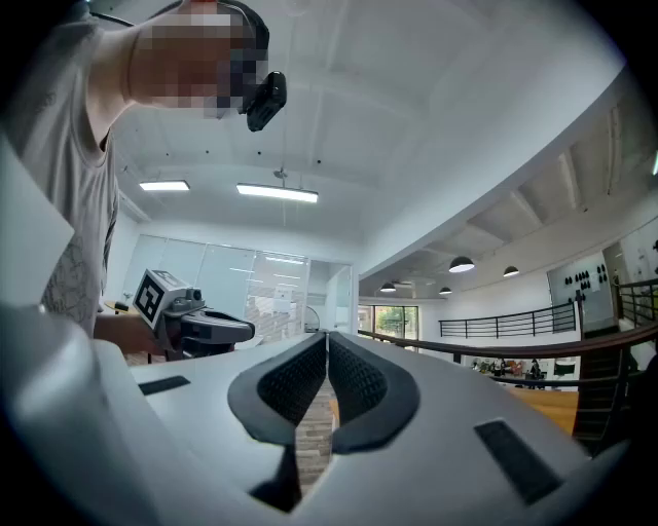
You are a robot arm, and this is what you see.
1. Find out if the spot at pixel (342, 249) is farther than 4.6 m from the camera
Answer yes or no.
no
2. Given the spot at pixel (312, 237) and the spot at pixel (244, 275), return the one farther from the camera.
spot at pixel (312, 237)
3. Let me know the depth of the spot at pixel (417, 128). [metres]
1.61
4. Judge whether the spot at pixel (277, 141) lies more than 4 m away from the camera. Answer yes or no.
no
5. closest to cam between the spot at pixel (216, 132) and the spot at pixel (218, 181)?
spot at pixel (216, 132)
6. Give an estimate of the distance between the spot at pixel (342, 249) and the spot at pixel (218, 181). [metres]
3.08
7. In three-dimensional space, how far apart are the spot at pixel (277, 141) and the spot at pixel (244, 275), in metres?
2.39
